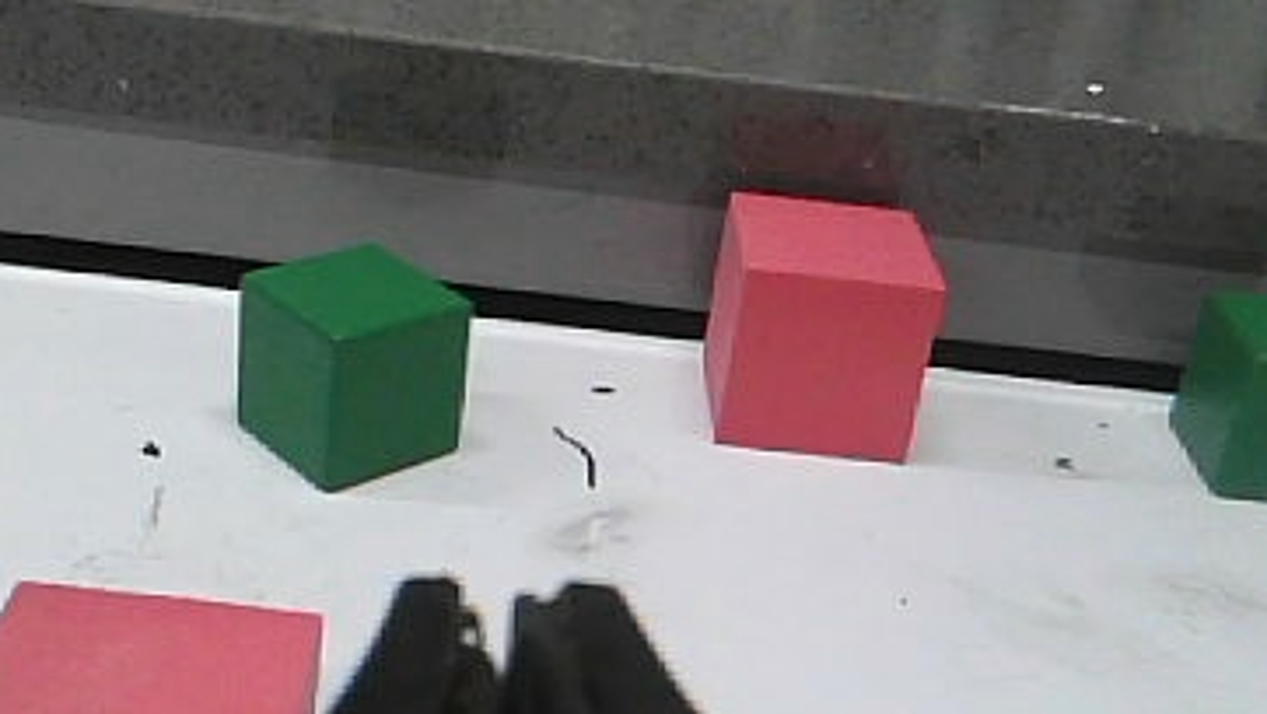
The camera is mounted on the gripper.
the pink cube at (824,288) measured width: 6.5 centimeters
